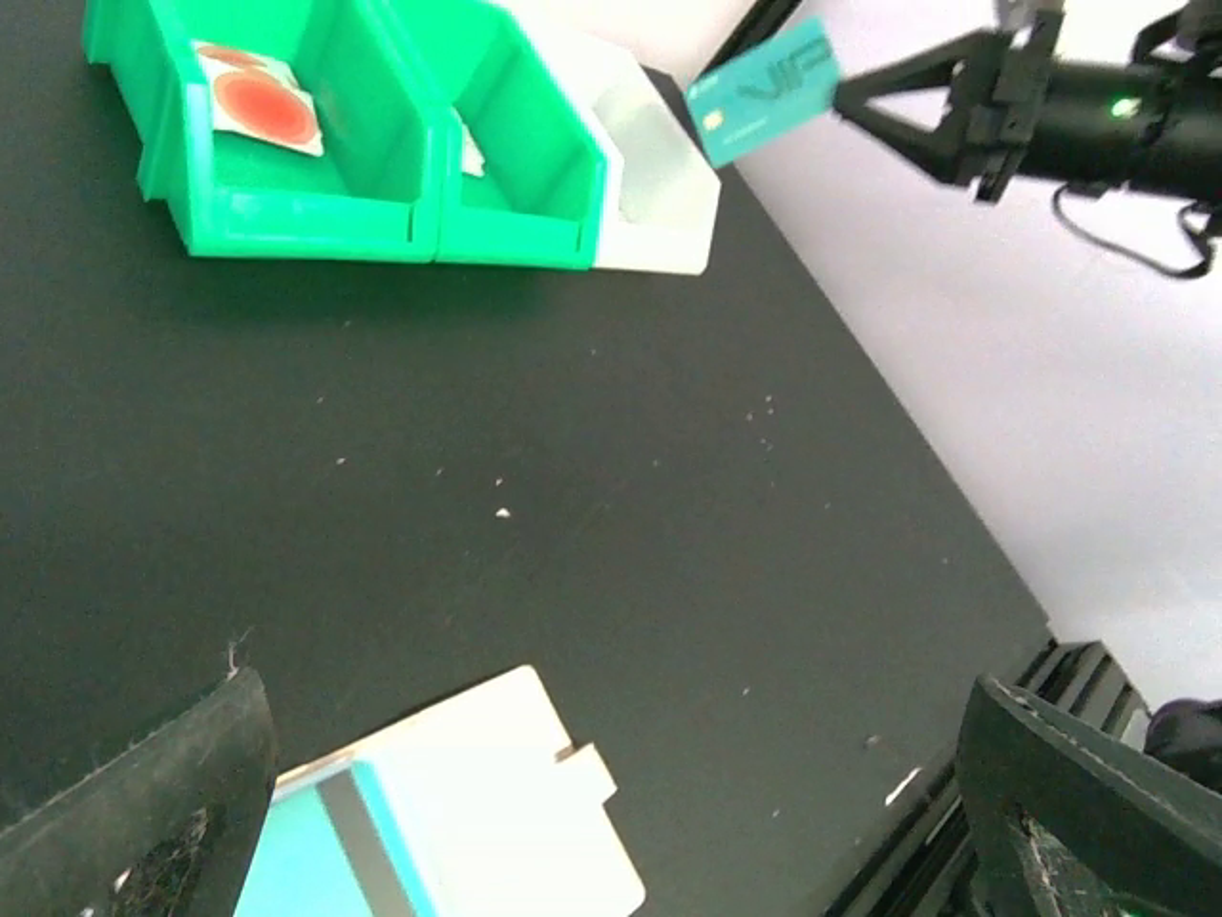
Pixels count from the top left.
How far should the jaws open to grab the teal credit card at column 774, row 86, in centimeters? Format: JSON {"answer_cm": 4.8}
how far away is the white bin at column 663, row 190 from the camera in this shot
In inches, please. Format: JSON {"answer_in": 22.2}
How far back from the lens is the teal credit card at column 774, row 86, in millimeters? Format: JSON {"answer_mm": 418}
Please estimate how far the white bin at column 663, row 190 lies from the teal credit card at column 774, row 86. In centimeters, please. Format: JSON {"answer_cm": 15.5}
